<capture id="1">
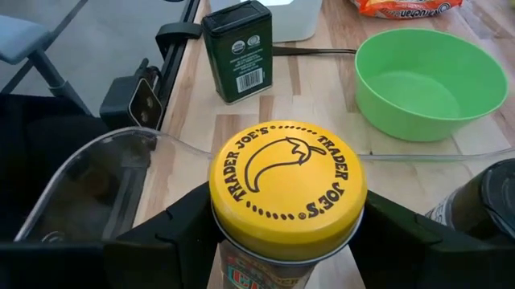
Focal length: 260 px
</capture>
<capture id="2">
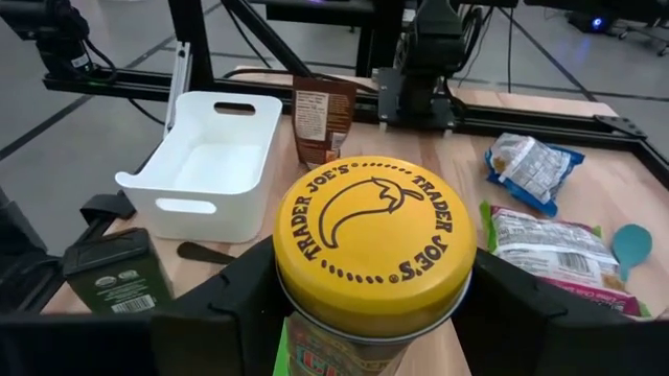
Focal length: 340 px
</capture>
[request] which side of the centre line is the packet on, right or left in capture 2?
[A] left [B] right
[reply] [B]
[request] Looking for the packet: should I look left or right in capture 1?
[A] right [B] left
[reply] [A]
